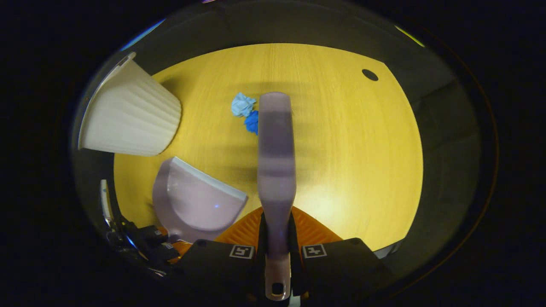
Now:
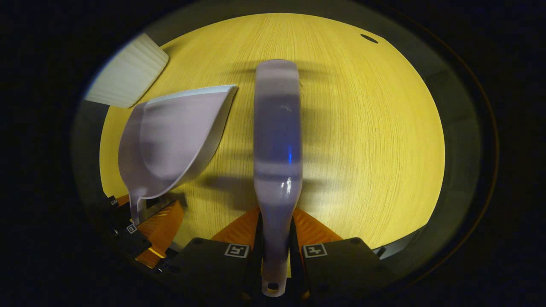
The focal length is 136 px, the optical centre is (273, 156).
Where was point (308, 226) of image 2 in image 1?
on the gripper
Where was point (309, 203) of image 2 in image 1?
hidden
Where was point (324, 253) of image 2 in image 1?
on the gripper
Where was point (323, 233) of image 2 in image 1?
on the gripper
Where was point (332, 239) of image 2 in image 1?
on the gripper
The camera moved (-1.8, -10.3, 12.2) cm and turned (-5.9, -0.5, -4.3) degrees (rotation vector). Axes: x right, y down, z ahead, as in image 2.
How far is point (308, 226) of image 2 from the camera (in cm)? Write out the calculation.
Same point in image 1: it moves with the camera, so can't triangulate
Depth by eye ≈ 9.0 cm
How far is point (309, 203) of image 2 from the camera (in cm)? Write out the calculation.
Same point in image 1: hidden, so can't triangulate
Depth by eye ≈ 13.4 cm
